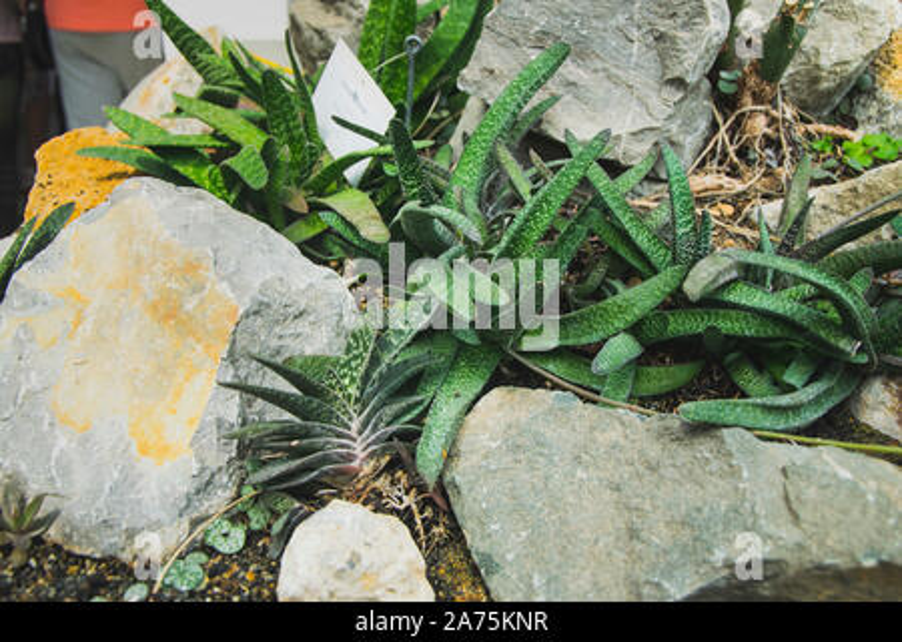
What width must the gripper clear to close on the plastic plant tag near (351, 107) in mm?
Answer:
Probably around 66 mm.
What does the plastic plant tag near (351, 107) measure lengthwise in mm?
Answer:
About 128 mm.
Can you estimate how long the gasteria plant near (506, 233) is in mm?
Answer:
Best guess, 362 mm.
